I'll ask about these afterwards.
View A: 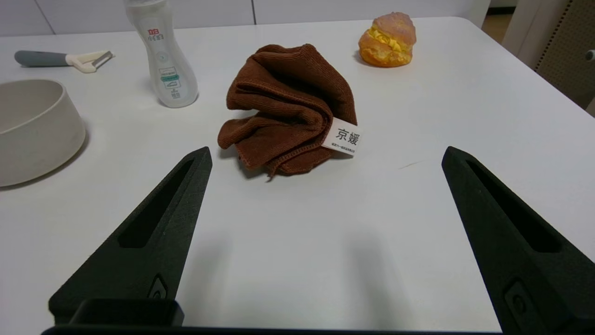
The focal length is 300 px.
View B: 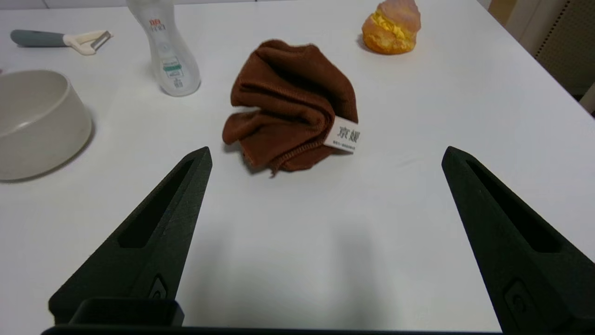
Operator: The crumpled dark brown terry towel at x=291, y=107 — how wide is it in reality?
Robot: about 0.115 meters
